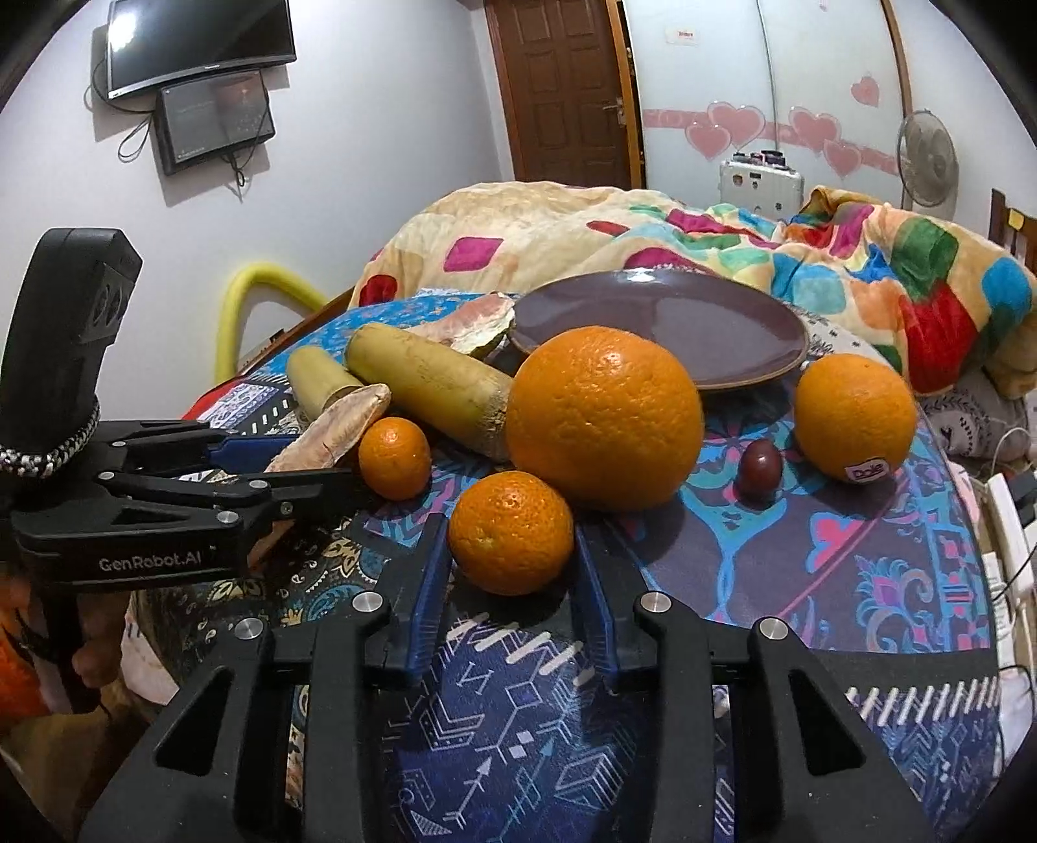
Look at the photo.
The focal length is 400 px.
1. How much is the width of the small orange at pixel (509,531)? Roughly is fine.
Around 3 cm.
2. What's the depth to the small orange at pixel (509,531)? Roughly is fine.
Around 10 cm.
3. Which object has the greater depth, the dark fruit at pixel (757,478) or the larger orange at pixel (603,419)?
The dark fruit.
